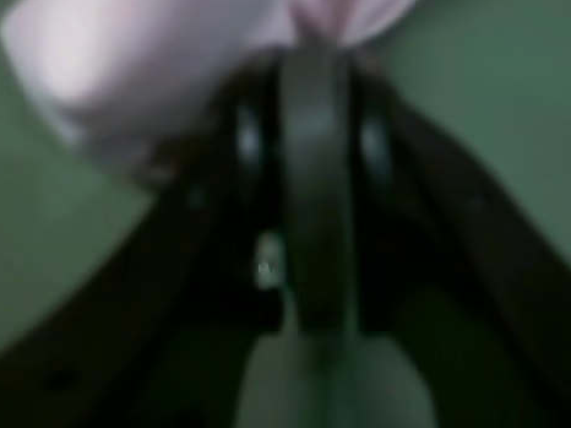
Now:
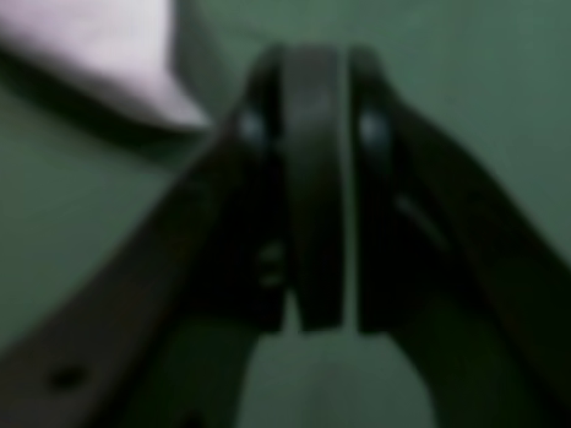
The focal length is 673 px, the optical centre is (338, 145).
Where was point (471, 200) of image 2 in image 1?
on the gripper
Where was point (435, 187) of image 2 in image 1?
on the gripper
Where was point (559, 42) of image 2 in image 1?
out of view
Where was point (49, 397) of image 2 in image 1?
on the gripper
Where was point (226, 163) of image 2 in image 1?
on the gripper
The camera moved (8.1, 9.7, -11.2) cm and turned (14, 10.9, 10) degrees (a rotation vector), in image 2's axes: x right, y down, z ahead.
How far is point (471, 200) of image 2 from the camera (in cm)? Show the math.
Match in image 1: it moves with the camera, so can't triangulate
Depth by eye ≈ 8.2 cm
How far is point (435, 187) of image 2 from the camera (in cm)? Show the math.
Match in image 1: it moves with the camera, so can't triangulate
Depth by eye ≈ 8.4 cm
